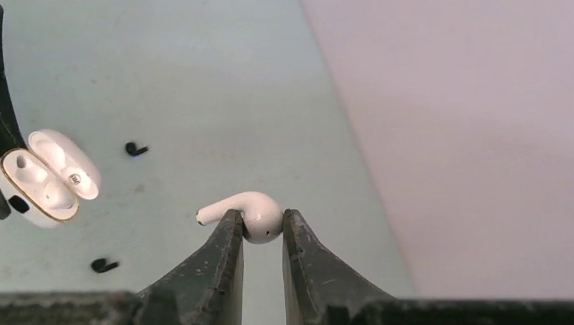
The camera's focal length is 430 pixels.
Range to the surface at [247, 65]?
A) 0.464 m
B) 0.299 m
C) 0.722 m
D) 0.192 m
C
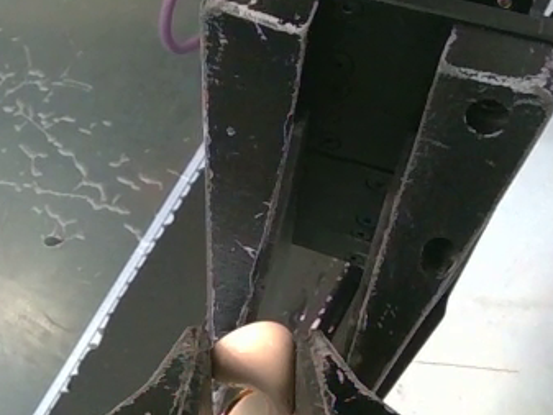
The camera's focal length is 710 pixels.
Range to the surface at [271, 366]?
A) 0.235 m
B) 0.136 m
B
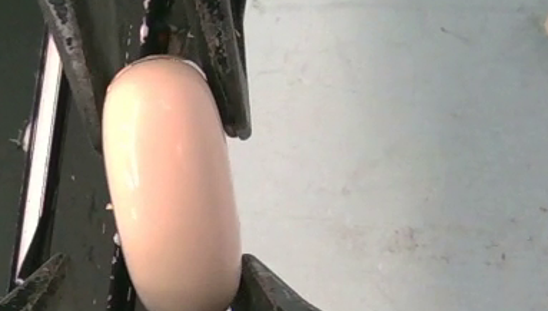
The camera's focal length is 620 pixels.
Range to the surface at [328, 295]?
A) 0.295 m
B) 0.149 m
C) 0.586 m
A
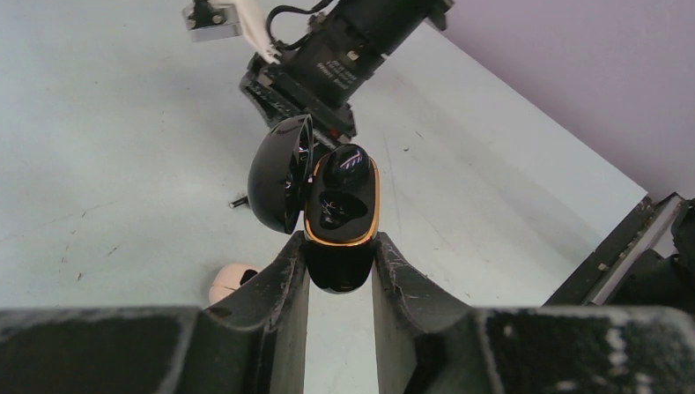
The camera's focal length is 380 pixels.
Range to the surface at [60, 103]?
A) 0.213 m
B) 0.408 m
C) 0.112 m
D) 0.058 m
B
